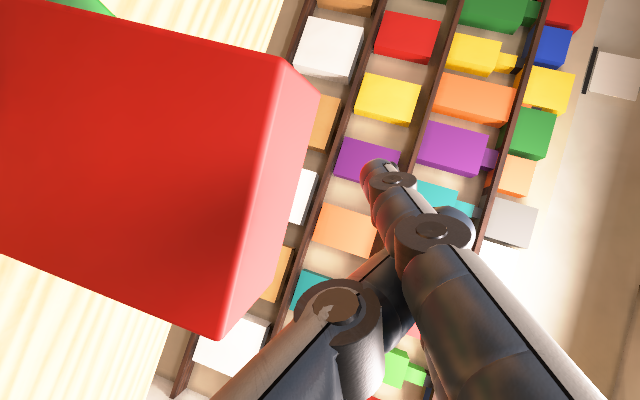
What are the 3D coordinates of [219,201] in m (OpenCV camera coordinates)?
(-0.059, 0.001, 0.182)

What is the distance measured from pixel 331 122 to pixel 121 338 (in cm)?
168.8

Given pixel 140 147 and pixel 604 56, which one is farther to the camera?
pixel 604 56

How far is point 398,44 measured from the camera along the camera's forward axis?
206.3 centimetres

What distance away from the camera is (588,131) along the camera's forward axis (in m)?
2.21

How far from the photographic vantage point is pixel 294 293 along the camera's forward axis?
1.97 m

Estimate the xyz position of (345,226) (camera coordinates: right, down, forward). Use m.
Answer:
(0.164, 0.170, 1.976)

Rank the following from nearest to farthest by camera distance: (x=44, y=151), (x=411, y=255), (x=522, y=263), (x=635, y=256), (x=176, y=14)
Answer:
(x=411, y=255)
(x=44, y=151)
(x=176, y=14)
(x=522, y=263)
(x=635, y=256)

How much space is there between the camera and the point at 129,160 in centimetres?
19.1

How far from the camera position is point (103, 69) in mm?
185

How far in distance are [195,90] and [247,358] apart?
210.0 centimetres

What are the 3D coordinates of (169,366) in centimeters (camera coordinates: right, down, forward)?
(-103.8, 114.8, 212.5)

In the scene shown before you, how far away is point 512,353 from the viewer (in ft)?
0.14

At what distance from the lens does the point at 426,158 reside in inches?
76.31

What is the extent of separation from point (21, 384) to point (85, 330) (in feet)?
0.33

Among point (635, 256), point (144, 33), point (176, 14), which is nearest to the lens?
point (144, 33)

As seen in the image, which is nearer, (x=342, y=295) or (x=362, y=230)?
(x=342, y=295)

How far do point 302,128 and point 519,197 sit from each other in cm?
212.3

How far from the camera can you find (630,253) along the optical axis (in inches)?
82.26

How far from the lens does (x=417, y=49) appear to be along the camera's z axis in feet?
6.70

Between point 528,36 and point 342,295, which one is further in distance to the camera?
point 528,36

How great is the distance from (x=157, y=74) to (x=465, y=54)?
2.25 metres

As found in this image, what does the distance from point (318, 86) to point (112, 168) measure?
7.116 ft
